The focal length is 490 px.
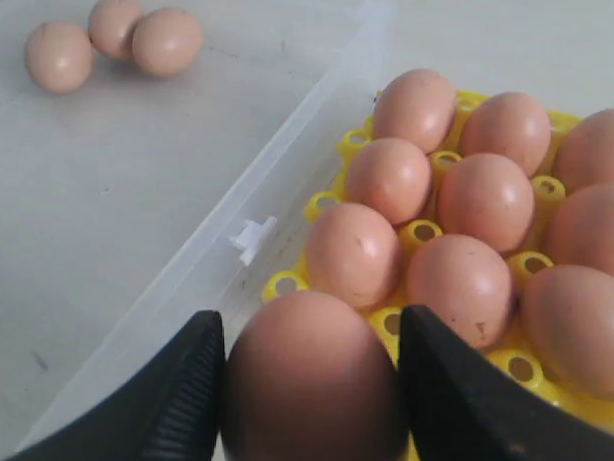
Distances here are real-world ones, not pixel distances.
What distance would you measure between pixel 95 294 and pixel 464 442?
9.08 inches

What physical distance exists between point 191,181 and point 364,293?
5.94 inches

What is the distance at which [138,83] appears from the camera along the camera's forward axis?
0.361 m

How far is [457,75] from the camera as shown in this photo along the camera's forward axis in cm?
36.5

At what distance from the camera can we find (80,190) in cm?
30.5

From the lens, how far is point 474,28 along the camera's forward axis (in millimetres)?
398

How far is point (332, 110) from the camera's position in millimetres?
279

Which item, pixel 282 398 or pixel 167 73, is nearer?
pixel 282 398

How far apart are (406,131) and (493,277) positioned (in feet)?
0.307

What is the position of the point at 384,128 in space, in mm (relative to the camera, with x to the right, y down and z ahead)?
(40, -53, 255)

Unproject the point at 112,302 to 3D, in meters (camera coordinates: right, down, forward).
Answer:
(-0.103, 0.038, 0.262)

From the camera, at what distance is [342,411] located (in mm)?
92

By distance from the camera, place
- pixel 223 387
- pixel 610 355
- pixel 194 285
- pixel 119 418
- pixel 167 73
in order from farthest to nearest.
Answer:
pixel 167 73
pixel 194 285
pixel 610 355
pixel 223 387
pixel 119 418

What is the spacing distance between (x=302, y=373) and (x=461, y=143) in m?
0.197

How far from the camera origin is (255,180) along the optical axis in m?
0.224

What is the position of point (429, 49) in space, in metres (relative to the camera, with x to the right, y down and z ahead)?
(0.096, -0.142, 0.383)

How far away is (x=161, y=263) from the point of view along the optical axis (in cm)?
27.4

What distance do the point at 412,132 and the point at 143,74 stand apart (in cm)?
22.3

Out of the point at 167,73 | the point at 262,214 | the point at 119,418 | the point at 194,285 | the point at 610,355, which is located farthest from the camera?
the point at 167,73

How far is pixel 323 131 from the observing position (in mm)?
282

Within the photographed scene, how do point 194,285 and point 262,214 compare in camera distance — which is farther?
point 262,214

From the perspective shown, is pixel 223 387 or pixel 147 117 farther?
pixel 147 117

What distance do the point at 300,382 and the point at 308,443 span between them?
0.034 feet
